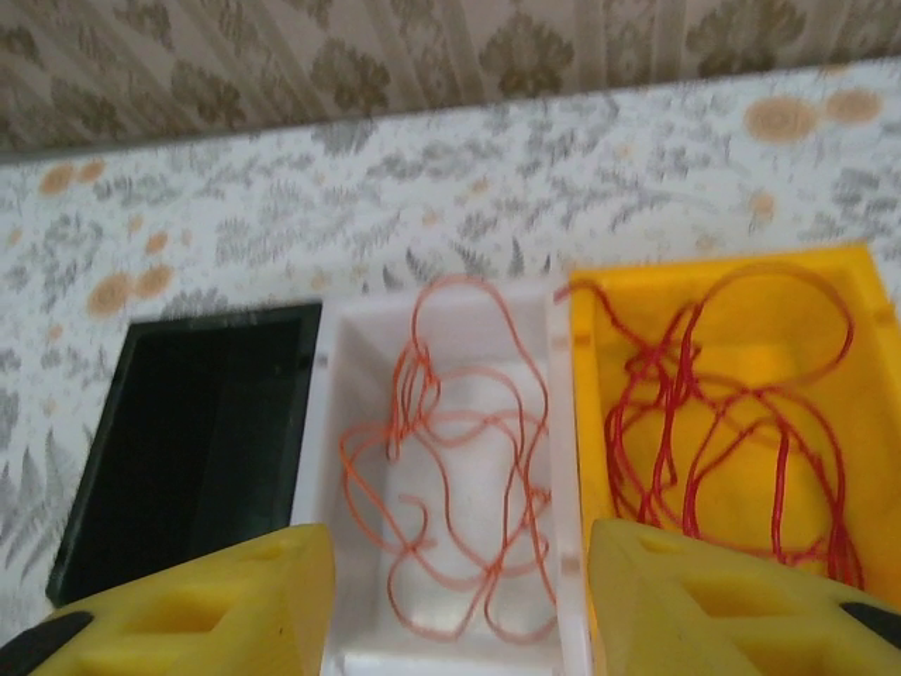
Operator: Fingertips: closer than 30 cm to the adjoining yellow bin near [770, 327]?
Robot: Yes.
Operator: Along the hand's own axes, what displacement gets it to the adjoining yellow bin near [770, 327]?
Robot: 15.4 cm right; 3.6 cm down; 17.1 cm forward.
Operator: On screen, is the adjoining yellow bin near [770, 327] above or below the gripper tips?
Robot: Above.
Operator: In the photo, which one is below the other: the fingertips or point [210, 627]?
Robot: Point [210, 627].
